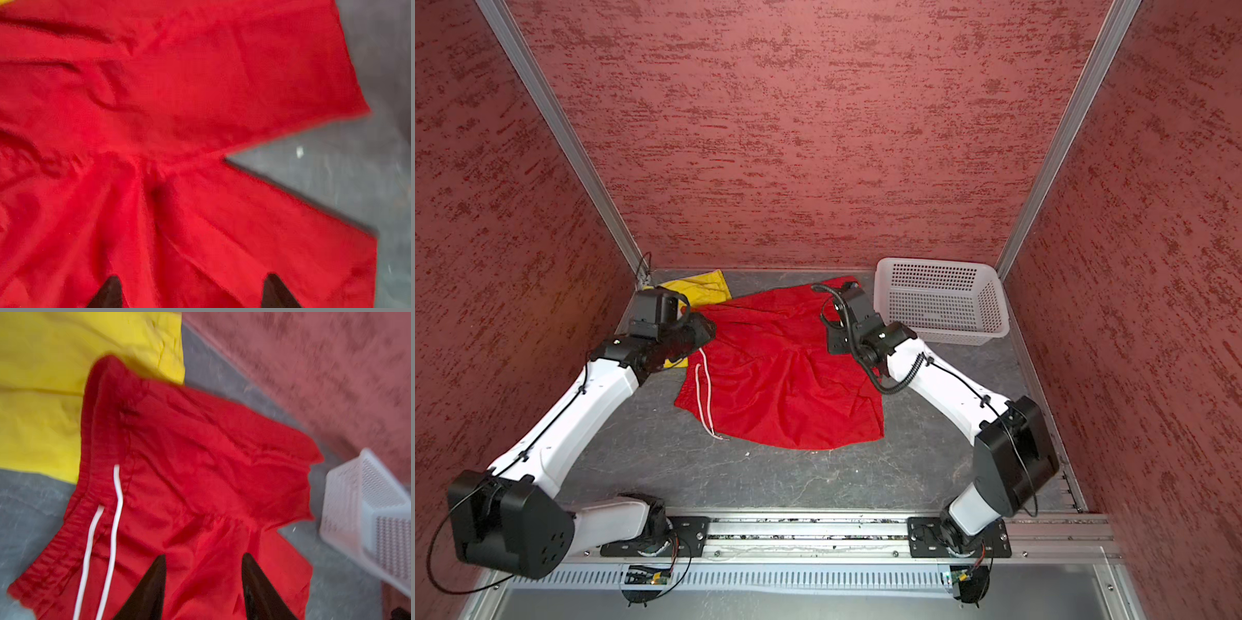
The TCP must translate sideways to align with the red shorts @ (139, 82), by 2.1 in to the left.
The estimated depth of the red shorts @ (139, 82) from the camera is 13.1 in.
